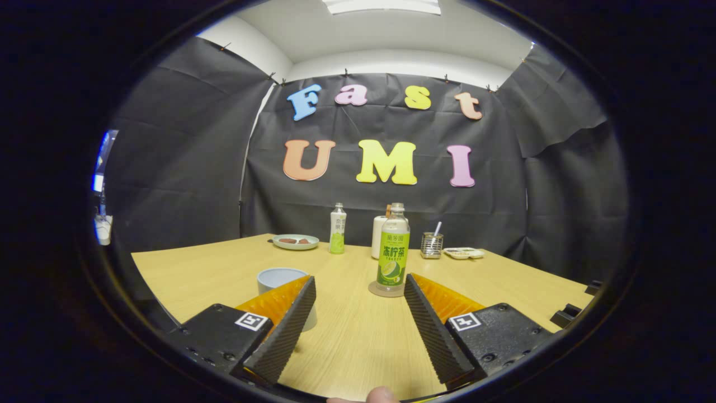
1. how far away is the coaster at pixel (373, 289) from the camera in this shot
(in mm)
Maybe 357 mm.
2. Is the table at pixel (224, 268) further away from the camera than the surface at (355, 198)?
no
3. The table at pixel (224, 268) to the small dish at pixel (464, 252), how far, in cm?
I get 82.8 cm.
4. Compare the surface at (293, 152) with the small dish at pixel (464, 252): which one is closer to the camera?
The small dish at pixel (464, 252) is closer.
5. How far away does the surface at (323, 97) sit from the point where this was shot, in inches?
40.0 in or so.
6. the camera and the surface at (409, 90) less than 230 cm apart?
yes
